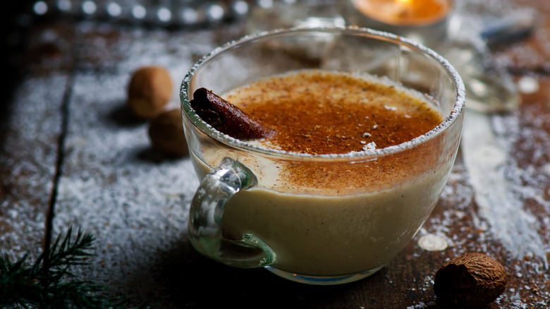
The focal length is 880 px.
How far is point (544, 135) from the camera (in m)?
0.41
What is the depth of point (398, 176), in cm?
28.4
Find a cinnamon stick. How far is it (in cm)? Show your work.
Position in the image: (228, 116)
Opposite edges: (193, 98), (268, 137)
Apparent size = √((268 − 193)² + (137 − 98)²) = 85 px
Actual size ≈ 2.9 cm
Depth = focal length × actual size ÷ apparent size = 880 × 2.9 ÷ 85 = 30.0 cm
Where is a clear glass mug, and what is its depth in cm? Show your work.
Position in the image: (324, 186)
Opposite edges: (191, 239), (460, 78)
Apparent size = √((460 − 191)² + (239 − 78)²) = 313 px
Actual size ≈ 10.5 cm
Depth = focal length × actual size ÷ apparent size = 880 × 10.5 ÷ 313 = 29.5 cm
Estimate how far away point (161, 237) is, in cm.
34.6
